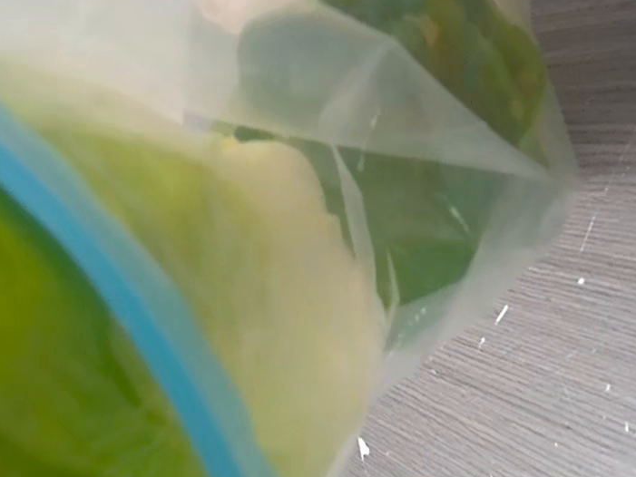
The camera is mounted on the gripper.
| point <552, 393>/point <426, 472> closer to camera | Point <552, 393> |
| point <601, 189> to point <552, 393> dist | 0.085 m |
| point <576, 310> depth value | 0.263 m |
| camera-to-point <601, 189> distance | 0.258 m |
